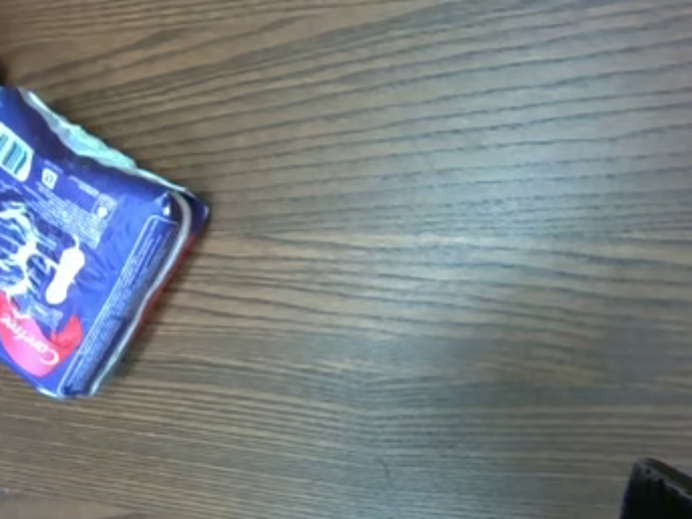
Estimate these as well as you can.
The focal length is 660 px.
Where, right or left, would the purple pack be in a left-right mirrored copy of the picture? Answer: right
Suppose the purple pack were carried across to the other side of the gripper. Would the gripper then be to the left of it, as the camera sees it? Answer: yes
